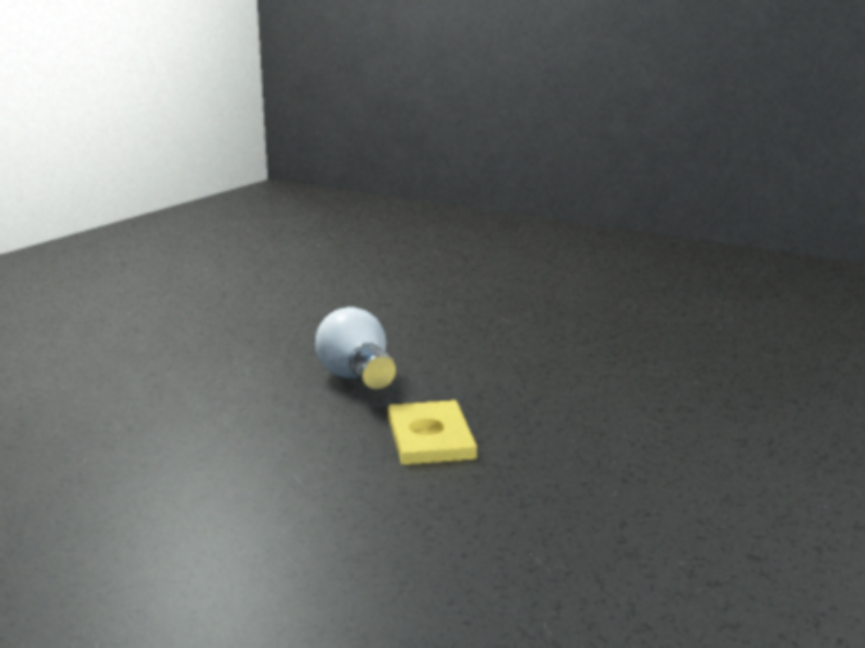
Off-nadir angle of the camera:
68°
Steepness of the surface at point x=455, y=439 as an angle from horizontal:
1°
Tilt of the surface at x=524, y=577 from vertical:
90°
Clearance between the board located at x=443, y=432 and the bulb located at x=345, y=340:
17 millimetres
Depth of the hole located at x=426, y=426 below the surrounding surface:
7 millimetres
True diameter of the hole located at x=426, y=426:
23 millimetres
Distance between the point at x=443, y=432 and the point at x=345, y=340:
109 millimetres
